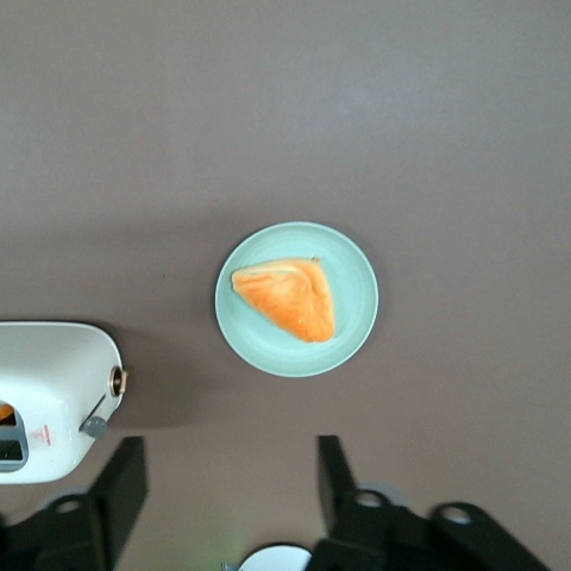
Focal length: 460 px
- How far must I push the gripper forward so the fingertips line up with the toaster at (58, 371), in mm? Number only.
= 318
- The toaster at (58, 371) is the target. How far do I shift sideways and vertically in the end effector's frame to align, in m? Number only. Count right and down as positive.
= -0.208, 0.078
